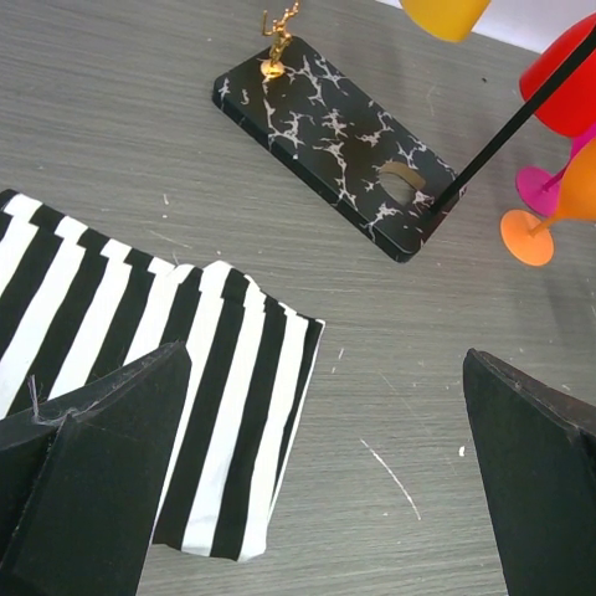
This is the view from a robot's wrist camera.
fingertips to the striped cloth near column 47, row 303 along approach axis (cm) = 13.8
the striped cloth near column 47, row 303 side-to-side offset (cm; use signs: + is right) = -20.5
